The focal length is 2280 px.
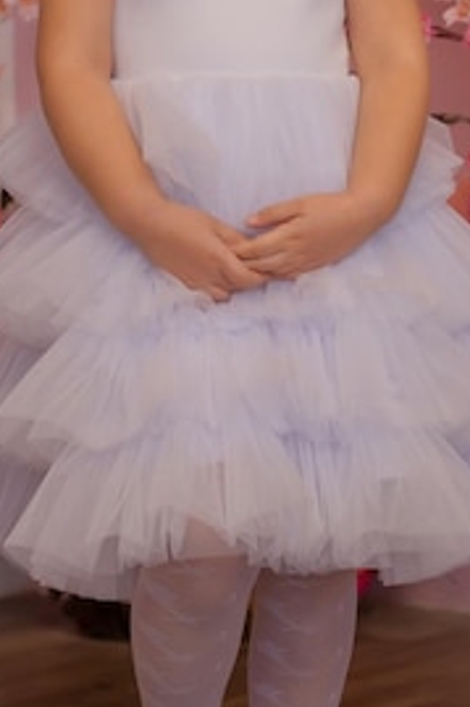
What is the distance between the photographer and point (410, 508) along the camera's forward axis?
6.34 ft

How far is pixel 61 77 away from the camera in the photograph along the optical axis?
81.6 inches

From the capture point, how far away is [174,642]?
2041 millimetres

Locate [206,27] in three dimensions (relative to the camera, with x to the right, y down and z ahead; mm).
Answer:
(-27, -300, 2093)

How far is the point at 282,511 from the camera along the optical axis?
6.21 feet

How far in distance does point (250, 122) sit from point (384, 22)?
198mm

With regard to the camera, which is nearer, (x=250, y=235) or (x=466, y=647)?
(x=250, y=235)

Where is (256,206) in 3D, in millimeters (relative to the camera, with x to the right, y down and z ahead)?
(19, -132, 2041)

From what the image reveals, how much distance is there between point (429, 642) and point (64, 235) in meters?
1.22

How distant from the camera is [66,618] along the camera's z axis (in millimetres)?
3297

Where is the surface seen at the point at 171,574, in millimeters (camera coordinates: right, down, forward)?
(-55, 193, 2018)

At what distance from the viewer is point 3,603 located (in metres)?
3.41

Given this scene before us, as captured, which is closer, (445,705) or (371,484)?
(371,484)

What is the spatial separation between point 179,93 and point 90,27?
0.37 ft

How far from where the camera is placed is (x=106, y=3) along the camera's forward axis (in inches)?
82.9

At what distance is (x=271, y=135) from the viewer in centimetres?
205

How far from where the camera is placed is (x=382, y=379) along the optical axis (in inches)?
76.9

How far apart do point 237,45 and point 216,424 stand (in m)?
0.39

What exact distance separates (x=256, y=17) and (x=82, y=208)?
0.24m

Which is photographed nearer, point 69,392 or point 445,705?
point 69,392

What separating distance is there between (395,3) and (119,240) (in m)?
0.37
